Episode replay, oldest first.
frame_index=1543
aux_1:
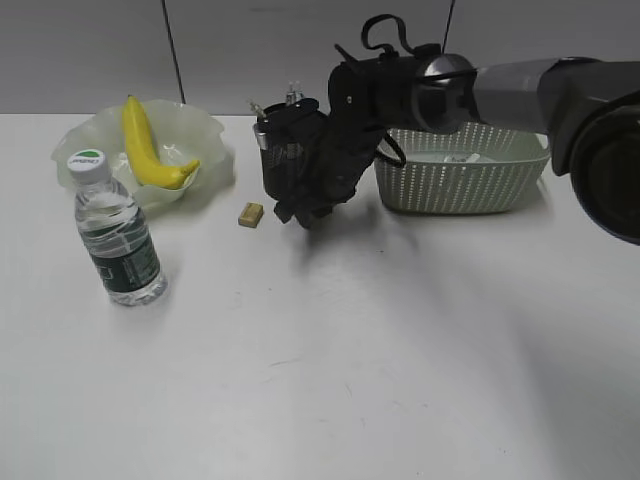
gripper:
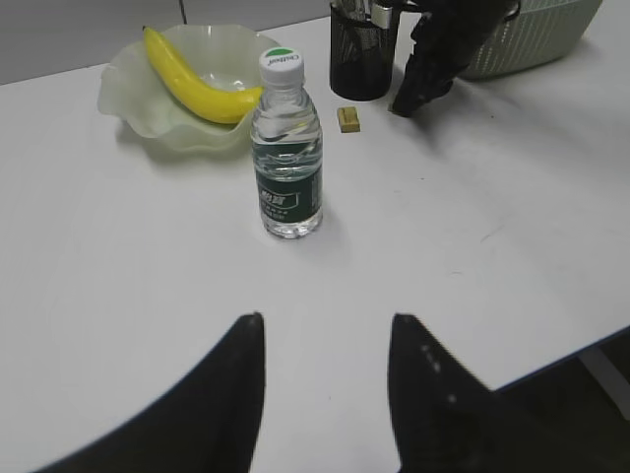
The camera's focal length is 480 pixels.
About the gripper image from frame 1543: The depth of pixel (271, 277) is 420 mm.
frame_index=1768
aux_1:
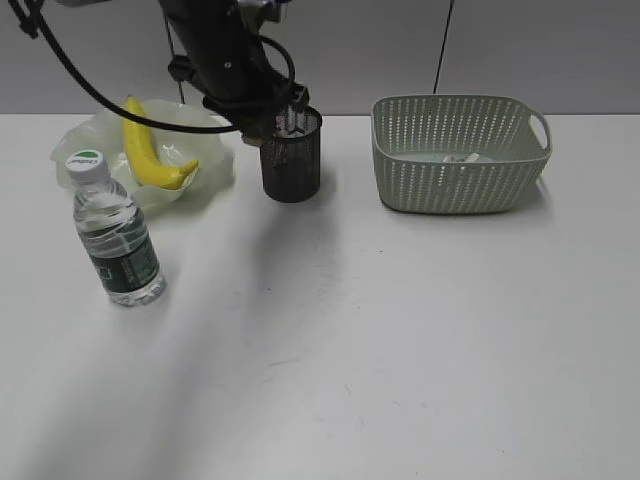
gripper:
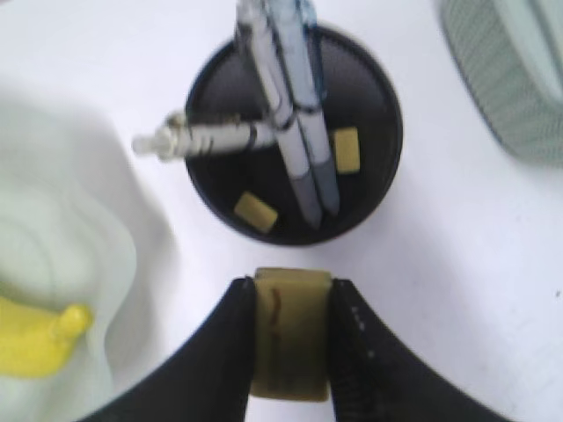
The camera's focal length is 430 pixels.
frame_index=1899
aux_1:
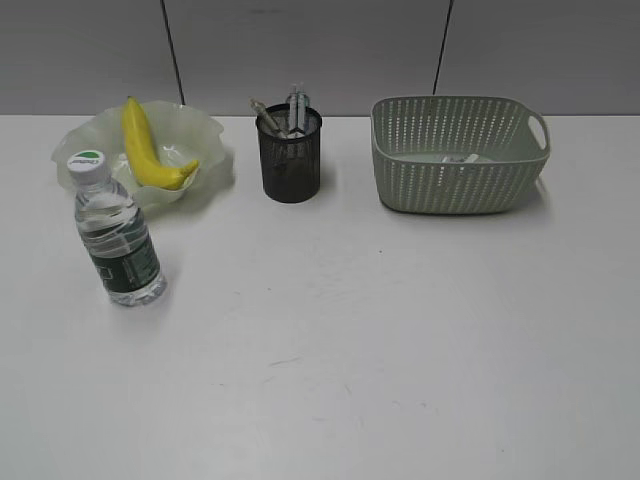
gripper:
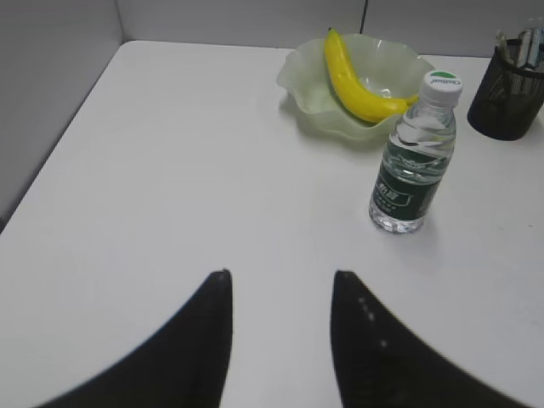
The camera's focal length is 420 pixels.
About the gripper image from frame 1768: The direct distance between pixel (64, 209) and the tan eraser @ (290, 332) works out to 193 mm.
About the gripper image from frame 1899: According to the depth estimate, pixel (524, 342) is 365 mm from the camera.
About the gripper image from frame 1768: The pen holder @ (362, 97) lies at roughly 173 mm from the camera.
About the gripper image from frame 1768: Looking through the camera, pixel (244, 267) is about 259 mm away.
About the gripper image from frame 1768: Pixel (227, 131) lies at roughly 168 mm from the camera.
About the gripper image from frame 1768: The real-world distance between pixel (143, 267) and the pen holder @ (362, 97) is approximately 166 mm.
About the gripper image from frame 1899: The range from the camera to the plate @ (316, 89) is 609 mm.
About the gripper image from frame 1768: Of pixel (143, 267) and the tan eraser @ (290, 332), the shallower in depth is the tan eraser @ (290, 332).
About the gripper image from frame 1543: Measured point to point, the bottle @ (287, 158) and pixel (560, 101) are 389 mm apart.
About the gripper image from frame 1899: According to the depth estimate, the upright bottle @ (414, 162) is 371 mm from the camera.
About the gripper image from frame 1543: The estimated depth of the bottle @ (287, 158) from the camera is 374 mm.
